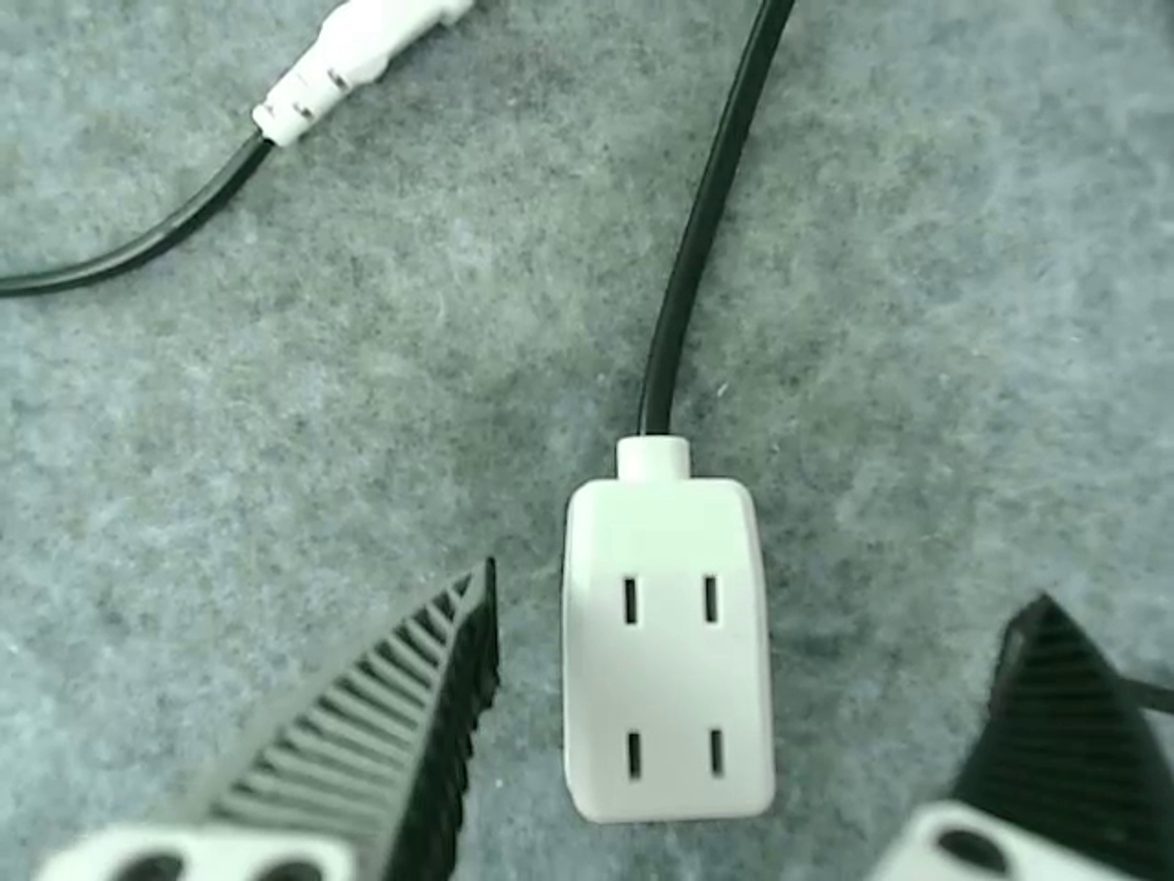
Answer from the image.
How wide does the hand have to open to take the smooth white plastic outlet block @ <664, 643>, in millimeters?
=> 27 millimetres
Quick question, how long is the smooth white plastic outlet block @ <664, 643>, in millimeters?
=> 50 millimetres
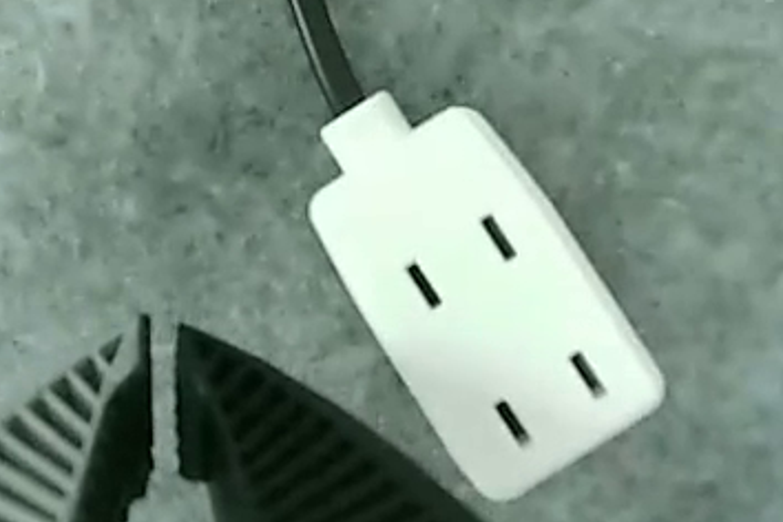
How wide does the hand have to open to take the white outlet socket @ <487, 299>, in millimeters?
=> 26 millimetres
Quick question, how long is the white outlet socket @ <487, 299>, in millimeters?
=> 51 millimetres
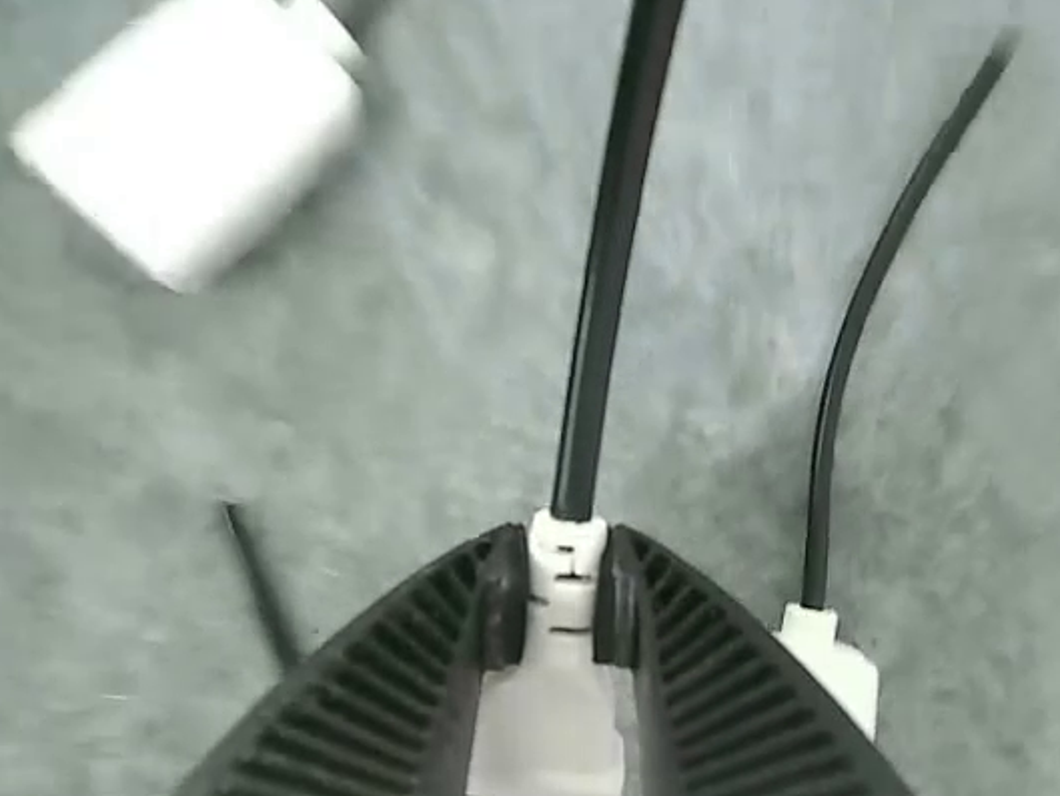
Quick question, how long is the outlet @ <189, 119>, in millimeters?
=> 63 millimetres
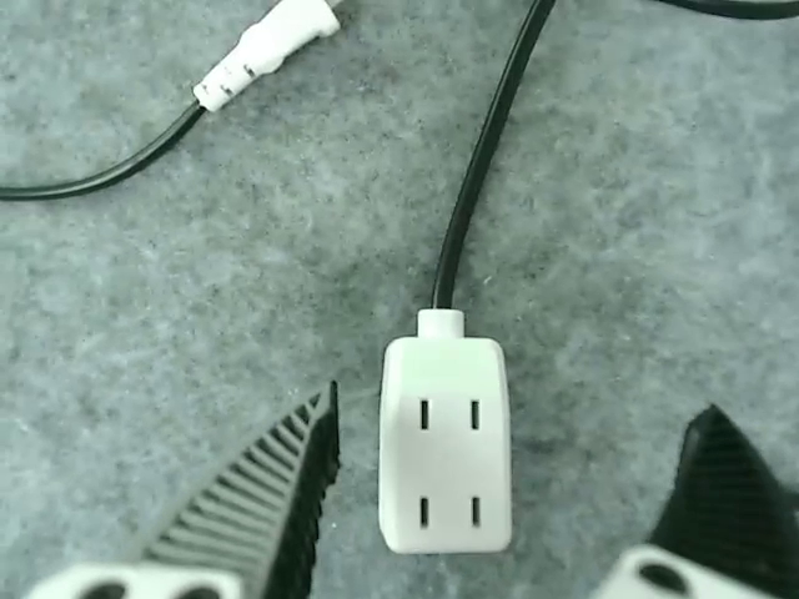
Quick question, how long is the white outlet block @ <443, 443>, in millimeters?
=> 52 millimetres
